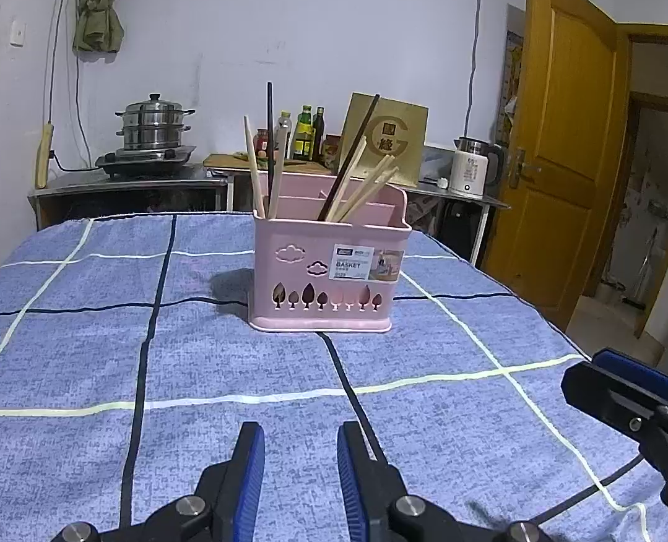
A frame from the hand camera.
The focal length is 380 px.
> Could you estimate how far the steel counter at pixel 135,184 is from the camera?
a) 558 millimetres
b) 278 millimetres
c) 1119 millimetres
c
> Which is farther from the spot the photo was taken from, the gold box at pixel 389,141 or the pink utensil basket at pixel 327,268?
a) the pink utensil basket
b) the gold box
b
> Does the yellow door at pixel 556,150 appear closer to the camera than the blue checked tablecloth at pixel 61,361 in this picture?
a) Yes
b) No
b
